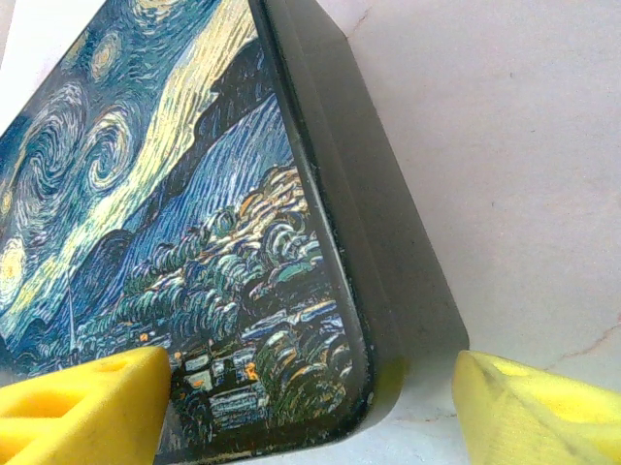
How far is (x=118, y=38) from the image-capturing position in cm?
14.3

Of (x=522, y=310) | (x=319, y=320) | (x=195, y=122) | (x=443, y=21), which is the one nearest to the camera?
(x=319, y=320)

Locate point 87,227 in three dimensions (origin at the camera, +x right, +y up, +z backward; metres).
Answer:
(-0.076, 0.001, -0.131)

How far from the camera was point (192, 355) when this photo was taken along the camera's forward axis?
0.292 ft

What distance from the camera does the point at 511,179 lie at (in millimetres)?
135

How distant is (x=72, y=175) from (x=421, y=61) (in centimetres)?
15.1

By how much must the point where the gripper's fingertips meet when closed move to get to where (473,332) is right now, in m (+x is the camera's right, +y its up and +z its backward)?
(0.057, -0.002, -0.040)

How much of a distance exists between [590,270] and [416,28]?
0.12m

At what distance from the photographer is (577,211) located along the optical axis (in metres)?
0.12

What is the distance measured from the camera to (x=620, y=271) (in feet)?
0.37

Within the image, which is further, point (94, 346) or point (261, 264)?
point (94, 346)

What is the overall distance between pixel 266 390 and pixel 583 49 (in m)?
0.15

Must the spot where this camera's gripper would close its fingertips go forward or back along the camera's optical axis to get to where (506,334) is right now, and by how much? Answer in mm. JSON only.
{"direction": "forward", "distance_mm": 34}

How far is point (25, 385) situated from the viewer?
0.234 ft

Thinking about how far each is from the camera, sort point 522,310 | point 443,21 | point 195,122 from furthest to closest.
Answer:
point 443,21, point 522,310, point 195,122

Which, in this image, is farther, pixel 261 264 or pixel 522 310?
pixel 522 310

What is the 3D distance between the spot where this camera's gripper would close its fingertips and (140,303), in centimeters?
5.2

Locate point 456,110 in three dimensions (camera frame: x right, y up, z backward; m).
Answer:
(0.060, 0.048, -0.151)

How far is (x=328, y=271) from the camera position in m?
0.07

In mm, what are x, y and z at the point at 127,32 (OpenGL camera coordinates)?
(-67, 74, -140)

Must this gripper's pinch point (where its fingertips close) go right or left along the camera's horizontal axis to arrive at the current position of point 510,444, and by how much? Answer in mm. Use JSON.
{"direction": "right", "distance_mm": 36}

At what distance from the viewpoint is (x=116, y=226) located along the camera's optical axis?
120mm

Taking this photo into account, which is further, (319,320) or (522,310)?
(522,310)

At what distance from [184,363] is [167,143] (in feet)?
0.20

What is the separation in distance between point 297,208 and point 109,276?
7.4 cm

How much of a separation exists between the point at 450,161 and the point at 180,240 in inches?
4.20

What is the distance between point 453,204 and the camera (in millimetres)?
146
